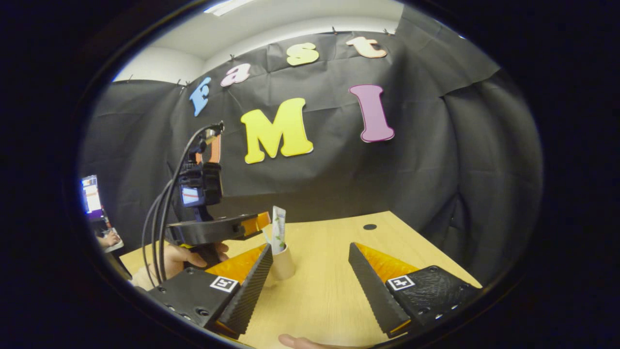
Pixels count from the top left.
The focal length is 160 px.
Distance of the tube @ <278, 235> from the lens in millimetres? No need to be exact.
Its depth is about 323 mm.
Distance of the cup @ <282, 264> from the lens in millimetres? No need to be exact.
Its depth is about 295 mm.
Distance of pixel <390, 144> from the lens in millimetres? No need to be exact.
Its depth is about 586 mm.
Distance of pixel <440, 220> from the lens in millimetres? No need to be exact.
Its depth is about 555 mm.
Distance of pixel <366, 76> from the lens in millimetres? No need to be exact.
Its depth is about 555 mm.
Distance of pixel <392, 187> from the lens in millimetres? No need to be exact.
Its depth is about 628 mm.
